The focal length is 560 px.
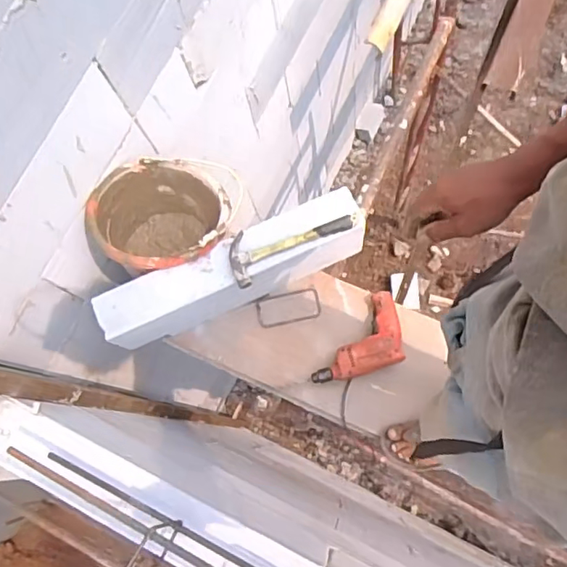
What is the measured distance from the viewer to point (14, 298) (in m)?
1.086

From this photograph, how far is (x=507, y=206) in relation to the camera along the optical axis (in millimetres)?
536

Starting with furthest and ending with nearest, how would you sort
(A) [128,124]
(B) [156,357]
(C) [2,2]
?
(B) [156,357], (A) [128,124], (C) [2,2]

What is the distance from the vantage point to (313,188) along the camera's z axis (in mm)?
2694

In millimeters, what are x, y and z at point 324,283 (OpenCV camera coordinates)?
(96, 1, 1314)

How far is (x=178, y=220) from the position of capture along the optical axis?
1341mm

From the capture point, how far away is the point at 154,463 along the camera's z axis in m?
0.938

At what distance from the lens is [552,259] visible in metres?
0.378

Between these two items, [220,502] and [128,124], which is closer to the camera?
[220,502]

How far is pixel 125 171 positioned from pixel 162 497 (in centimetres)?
69.1

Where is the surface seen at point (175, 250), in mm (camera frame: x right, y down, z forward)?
(-250, -76, 1296)

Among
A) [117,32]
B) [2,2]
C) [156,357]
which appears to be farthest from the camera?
[156,357]

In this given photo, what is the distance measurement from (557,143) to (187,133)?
3.389ft

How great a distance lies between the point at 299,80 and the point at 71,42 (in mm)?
1181

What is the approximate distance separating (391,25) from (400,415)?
108.6 cm

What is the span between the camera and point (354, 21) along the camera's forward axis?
2261 mm

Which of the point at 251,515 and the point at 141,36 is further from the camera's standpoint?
the point at 141,36

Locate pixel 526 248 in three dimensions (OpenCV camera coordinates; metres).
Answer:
(0.175, -0.025, 0.402)

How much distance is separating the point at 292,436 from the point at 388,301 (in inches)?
69.12

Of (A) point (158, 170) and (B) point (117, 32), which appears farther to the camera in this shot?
(A) point (158, 170)

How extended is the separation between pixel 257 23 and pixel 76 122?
71.1 cm

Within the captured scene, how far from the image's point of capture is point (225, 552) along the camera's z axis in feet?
2.592

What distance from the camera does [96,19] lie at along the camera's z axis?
0.991 meters
